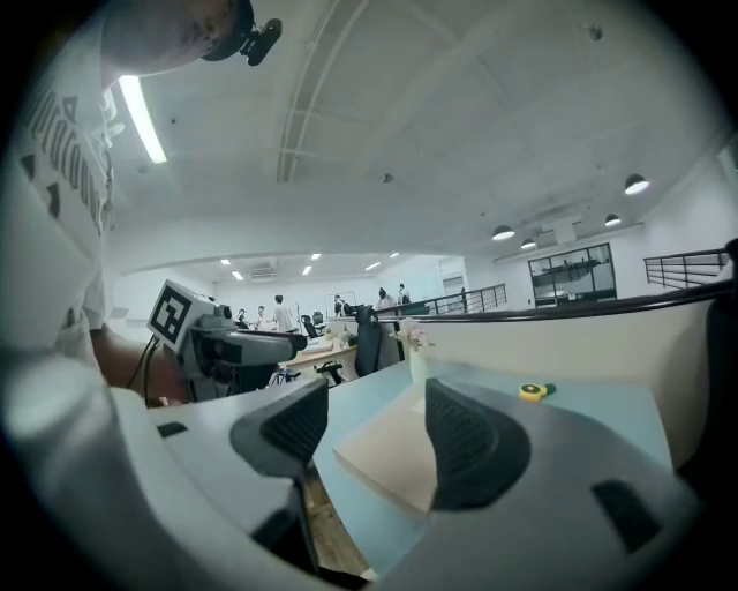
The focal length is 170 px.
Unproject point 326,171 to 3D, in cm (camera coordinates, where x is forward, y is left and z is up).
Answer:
(263.4, 87.7, 211.4)

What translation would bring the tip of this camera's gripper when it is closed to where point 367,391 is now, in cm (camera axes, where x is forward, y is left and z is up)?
(64.8, 3.8, -42.2)

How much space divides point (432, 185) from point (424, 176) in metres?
0.371

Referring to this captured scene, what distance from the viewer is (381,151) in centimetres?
240.1

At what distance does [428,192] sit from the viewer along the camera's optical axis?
3557 mm

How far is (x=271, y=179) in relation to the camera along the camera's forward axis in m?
2.251

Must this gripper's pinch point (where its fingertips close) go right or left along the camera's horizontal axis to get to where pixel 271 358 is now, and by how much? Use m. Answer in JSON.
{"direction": "left", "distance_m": 0.101}

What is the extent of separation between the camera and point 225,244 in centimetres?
201.6

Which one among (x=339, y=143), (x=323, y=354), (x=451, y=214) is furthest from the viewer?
(x=451, y=214)

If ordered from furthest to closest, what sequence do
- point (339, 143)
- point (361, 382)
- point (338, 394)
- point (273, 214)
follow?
1. point (273, 214)
2. point (339, 143)
3. point (361, 382)
4. point (338, 394)

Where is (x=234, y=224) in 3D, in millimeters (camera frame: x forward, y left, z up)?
(2090, 2143, 1013)

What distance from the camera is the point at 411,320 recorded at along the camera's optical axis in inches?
29.59

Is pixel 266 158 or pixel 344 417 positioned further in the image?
pixel 266 158

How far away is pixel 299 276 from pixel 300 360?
17.286ft

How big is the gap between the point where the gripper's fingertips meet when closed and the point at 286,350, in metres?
0.105

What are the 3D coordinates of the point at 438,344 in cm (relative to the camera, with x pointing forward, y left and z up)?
(99.3, -37.5, -32.1)

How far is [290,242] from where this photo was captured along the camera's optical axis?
2.563 meters

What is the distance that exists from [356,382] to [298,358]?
88.0 centimetres

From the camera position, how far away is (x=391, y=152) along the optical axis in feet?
8.055

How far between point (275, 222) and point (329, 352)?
2216 mm

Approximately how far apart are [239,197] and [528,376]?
12.079 feet

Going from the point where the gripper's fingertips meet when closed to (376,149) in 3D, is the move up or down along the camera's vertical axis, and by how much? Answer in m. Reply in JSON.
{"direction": "up", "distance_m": 2.349}

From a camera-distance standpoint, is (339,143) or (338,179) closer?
(339,143)

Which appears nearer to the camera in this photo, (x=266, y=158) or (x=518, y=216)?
(x=266, y=158)

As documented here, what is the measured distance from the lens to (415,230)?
3874mm

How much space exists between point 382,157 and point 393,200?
3.329 ft

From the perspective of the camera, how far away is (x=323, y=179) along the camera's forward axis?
273.3cm
